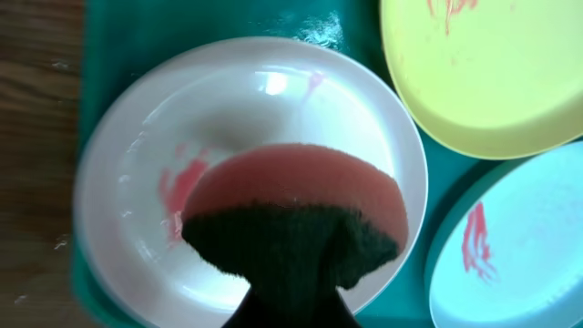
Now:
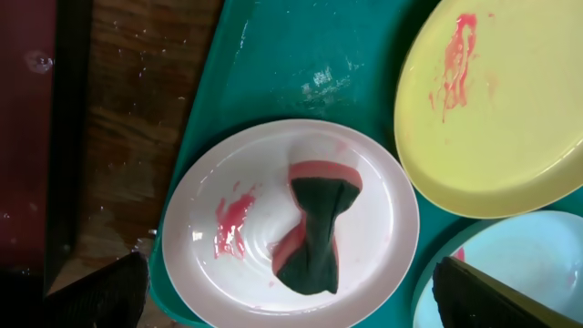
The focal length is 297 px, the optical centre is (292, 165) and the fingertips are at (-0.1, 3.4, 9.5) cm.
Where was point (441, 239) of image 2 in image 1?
[455, 191]
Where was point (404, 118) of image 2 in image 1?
[394, 31]
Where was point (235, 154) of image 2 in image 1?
[170, 104]
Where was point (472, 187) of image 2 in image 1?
[491, 122]
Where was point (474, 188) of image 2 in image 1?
[493, 123]
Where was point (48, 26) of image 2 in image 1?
out of view
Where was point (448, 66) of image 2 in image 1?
out of view
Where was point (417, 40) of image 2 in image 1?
out of view
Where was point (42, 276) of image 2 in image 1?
out of view
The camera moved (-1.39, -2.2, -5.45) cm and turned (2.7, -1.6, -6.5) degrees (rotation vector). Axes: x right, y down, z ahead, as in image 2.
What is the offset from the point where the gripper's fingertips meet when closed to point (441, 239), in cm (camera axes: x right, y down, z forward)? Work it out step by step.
Match in image 1: (455, 191)
Lens distortion: small
With the camera's turn undone = (455, 191) rotated by (-2.7, 1.6, 6.5) degrees = (462, 225)
Disparity in x = 462 - 441 = 21 px
Pixels from centre = 462 - 292 = 170 px
Depth = (focal length · move right - pixels from centre · move ahead) / disparity = (297 · (-1.39) - 170 · (-5.45)) / 21 = (-412.83 - (-926.5)) / 21 = 513.67 / 21 = 24.5 cm
Right of the camera = (x - centre x) · depth / focal length = (441 - 292) · 24.5 / 297 = 12.3 cm
Down from the camera = (y - centre y) · depth / focal length = (239 - 165) · 24.5 / 297 = 6.1 cm
From the fingertips = (right, down, depth) - fingertips = (12.3, 6.1, 24.5) - (-0.1, 3.4, 9.5) = (12.4, 2.7, 15.0) cm
Would the fingertips close on that exact spot? no
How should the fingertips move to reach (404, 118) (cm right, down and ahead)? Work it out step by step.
Match in image 1: (394, 31)
Lens distortion: small
With the camera's turn undone = (394, 31) rotated by (-2.7, 1.6, 6.5) degrees = (415, 59)
Disparity in y = 59 - 118 = -59 px
Pixels from centre = 59 - 165 = -106 px
Depth = (focal length · move down - pixels from centre · move ahead) / disparity = (297 · (-2.2) - (-106) · (-5.45)) / (-59) = (-653.4 - 577.7) / (-59) = -1231.1 / (-59) = 20.9 cm
Right of the camera = (x - centre x) · depth / focal length = (404 - 292) · 20.9 / 297 = 7.9 cm
Down from the camera = (y - centre y) · depth / focal length = (118 - 165) · 20.9 / 297 = -3.3 cm
From the fingertips = (right, down, depth) - fingertips = (7.9, -3.3, 20.9) - (-0.1, 3.4, 9.5) = (8.0, -6.7, 11.4) cm
Would the fingertips close on that exact spot? no
